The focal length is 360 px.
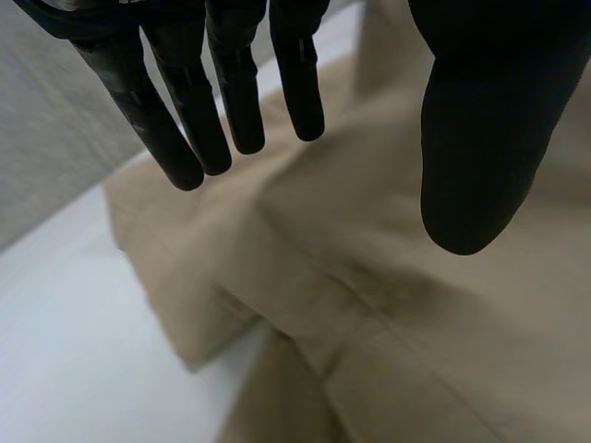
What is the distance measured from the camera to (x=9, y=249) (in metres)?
0.49

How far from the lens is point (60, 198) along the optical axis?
0.54 metres

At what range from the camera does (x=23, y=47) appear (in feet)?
1.54

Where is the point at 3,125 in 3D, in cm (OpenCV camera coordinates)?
(-39.0, -13.1, 47.8)

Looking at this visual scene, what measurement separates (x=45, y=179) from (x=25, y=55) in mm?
165

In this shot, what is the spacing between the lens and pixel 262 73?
0.67 m

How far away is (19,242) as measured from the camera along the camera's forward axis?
1.623ft

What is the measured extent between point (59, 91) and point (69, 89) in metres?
0.01

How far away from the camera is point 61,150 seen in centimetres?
52.5

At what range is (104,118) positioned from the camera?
0.55m

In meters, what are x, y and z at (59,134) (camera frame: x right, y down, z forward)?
(-0.341, -0.130, 0.518)

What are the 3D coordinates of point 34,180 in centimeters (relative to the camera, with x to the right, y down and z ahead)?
(-37.6, -6.4, 51.6)

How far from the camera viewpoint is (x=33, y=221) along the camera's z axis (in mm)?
526

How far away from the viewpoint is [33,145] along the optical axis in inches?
19.86
